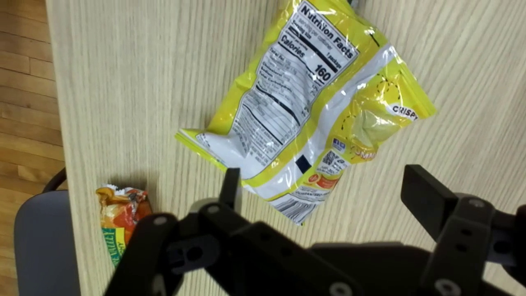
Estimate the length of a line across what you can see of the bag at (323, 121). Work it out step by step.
True span ≈ 10.6 cm
Edge pixels: (252, 61), (369, 160)
Span in pixels = √((369 − 252)² + (160 − 61)²) = 153 px
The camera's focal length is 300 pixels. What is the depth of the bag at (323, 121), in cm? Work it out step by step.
Distance from the camera = focal length × true span / span in pixels = 300 × 10.6 / 153 = 20.8 cm
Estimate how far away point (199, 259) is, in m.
0.107
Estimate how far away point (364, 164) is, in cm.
25.4
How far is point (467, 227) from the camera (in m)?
0.092
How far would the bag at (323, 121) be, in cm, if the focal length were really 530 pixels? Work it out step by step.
Distance from the camera = focal length × true span / span in pixels = 530 × 10.6 / 153 = 36.7 cm
